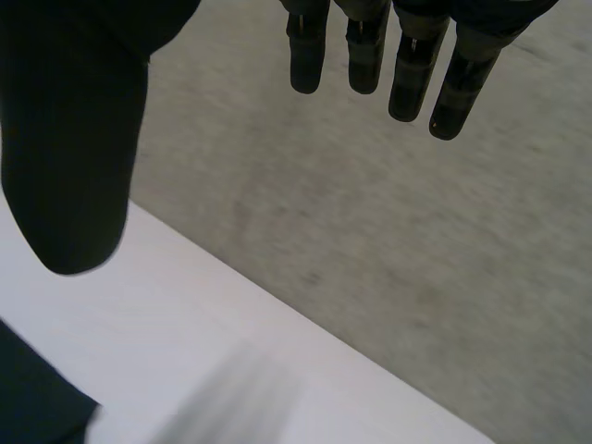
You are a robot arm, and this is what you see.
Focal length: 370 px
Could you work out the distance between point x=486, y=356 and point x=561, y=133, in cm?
37.5 centimeters

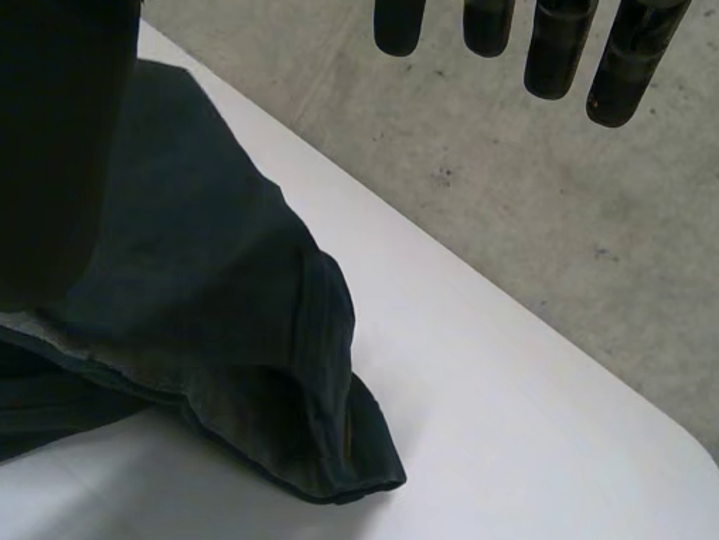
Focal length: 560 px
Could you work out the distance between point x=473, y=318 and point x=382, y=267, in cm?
10.8 centimeters

